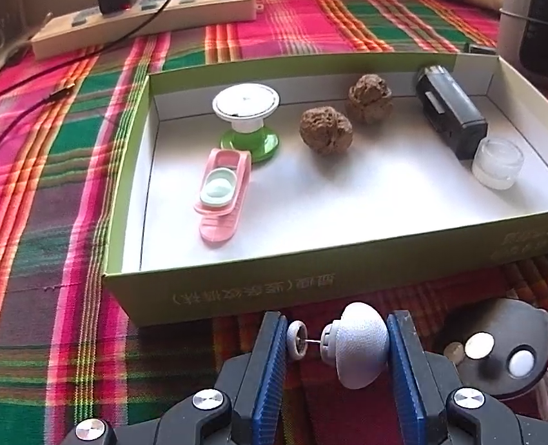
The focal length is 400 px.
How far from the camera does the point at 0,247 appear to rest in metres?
0.18

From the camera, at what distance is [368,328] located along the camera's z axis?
0.10 metres

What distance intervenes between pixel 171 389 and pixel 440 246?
0.11 metres

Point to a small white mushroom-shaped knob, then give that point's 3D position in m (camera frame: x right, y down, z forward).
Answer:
(358, 343), at (0.022, 0.033, 0.102)

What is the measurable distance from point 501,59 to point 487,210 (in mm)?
128

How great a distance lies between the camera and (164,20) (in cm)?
35.5

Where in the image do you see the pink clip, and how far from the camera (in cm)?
(223, 197), 16.5 cm

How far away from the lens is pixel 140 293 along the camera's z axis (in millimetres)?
133

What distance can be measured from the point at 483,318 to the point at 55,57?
0.45 m

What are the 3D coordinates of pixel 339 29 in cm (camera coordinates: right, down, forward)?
(5.8, -18.6, 34.7)

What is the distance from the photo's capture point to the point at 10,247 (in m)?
0.18

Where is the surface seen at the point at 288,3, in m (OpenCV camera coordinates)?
(0.009, -0.250, 0.407)

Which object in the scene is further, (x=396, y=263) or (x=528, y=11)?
(x=528, y=11)

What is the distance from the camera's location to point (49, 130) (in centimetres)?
25.3

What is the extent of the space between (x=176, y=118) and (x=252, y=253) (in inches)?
4.67

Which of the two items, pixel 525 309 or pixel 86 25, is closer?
pixel 525 309

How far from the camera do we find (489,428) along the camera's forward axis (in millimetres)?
62

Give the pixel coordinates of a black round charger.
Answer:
(494, 351)

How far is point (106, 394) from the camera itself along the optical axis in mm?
134

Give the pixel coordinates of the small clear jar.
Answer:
(498, 162)

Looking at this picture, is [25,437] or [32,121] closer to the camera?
[25,437]
